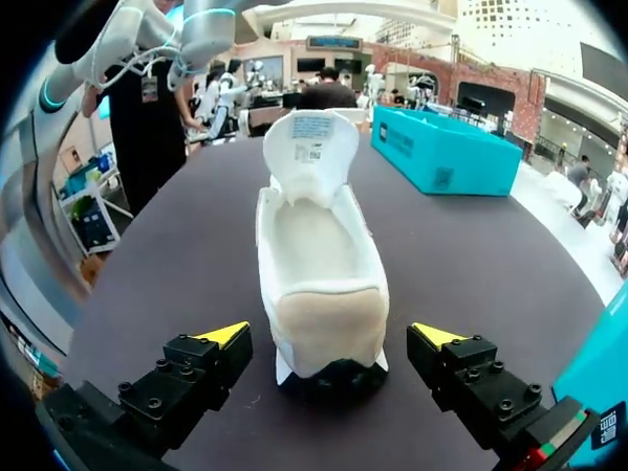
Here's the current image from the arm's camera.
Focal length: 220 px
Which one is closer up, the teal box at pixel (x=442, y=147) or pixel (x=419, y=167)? teal box at pixel (x=442, y=147)
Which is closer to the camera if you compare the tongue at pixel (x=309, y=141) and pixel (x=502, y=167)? tongue at pixel (x=309, y=141)
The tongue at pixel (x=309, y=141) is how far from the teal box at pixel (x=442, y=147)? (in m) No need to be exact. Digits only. 0.30
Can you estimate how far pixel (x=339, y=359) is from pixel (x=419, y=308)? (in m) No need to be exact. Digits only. 0.14
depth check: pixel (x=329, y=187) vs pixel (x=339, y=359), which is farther pixel (x=329, y=187)
